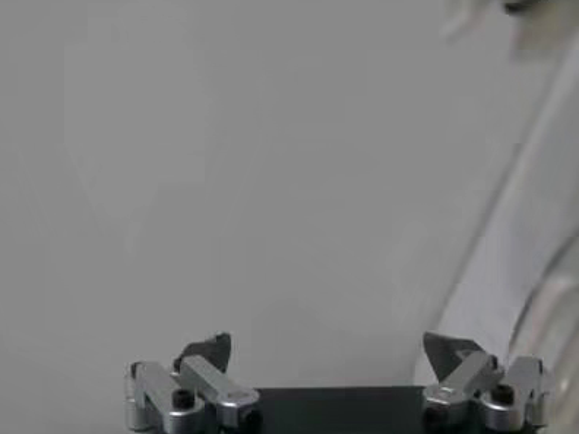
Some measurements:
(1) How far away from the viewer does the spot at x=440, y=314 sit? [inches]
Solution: 26.8 inches.
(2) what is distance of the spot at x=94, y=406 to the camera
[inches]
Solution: 30.6 inches.
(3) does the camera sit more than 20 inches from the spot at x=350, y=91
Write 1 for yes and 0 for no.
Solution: 1
